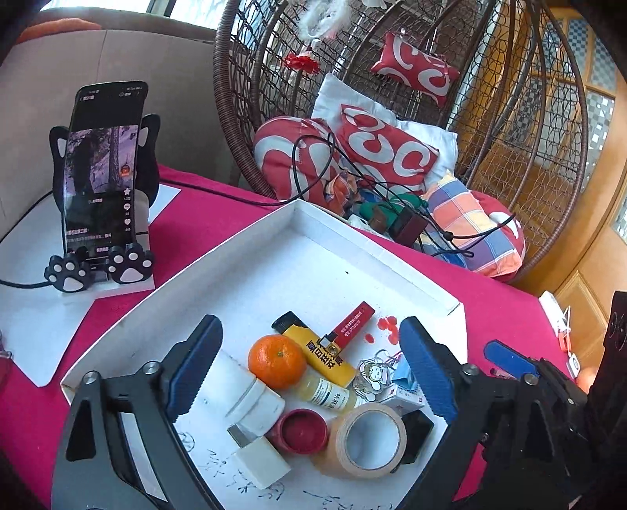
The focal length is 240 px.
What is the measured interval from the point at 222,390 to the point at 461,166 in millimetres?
990

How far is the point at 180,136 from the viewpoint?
1.622 feet

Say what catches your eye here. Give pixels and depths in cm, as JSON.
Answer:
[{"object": "shallow white cardboard tray", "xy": [376, 251], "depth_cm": 27.8}]

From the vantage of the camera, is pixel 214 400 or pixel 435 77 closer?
pixel 214 400

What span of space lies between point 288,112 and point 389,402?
694mm

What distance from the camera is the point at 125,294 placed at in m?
0.16

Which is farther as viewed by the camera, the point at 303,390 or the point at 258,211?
the point at 258,211

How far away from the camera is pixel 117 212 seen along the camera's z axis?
14.3 cm

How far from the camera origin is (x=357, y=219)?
0.40 m

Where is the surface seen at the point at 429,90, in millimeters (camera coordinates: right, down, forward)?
(427, -596, 638)

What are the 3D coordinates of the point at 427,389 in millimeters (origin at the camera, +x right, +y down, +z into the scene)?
(46, 52, 76)

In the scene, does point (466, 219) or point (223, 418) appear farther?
point (466, 219)

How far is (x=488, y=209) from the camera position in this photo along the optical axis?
0.49m

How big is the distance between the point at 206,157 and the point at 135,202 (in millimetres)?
608

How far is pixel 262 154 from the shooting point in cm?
35.2

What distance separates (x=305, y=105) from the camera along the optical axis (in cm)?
64.6

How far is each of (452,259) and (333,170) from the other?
12.43 inches

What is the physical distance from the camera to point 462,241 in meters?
0.50
